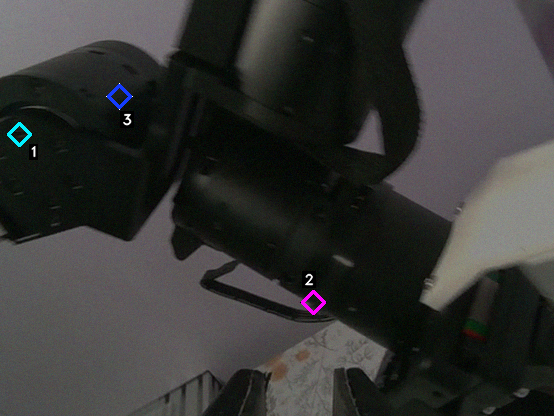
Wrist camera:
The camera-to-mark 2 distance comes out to 178 mm.
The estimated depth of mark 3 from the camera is 170 mm.
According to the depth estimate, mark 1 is 164 mm from the camera.
